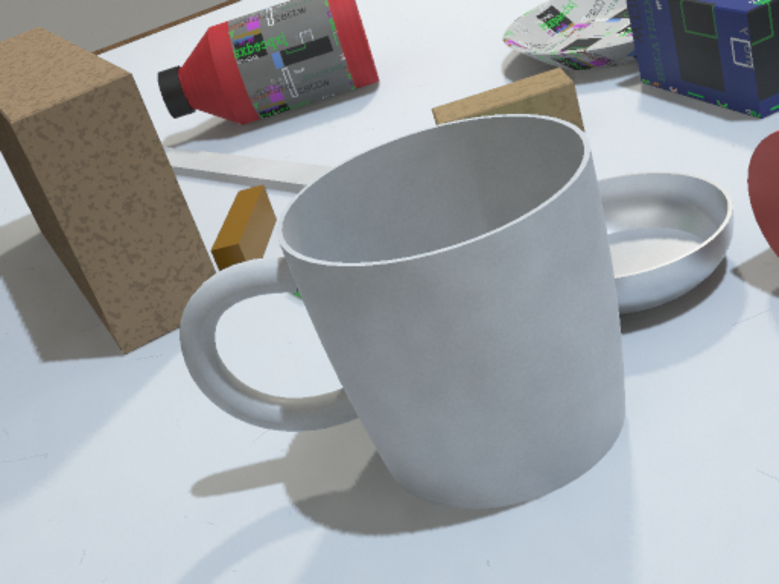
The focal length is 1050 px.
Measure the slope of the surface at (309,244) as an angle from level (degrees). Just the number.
89
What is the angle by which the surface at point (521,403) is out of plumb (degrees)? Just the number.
5
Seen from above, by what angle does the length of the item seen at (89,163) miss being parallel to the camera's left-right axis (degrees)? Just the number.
62
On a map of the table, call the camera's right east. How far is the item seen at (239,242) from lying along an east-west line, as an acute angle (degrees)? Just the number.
86
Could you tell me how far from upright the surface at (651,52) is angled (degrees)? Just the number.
0
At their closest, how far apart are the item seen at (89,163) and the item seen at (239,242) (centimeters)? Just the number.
0.4
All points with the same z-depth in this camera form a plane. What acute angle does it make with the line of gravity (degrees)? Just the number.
27
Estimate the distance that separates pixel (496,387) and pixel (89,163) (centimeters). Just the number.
20.9
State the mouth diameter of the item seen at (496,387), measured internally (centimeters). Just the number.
8.1
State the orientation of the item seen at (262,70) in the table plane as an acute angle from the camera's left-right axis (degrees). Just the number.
5
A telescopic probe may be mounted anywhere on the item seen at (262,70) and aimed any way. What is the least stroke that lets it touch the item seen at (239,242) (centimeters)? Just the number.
14.3
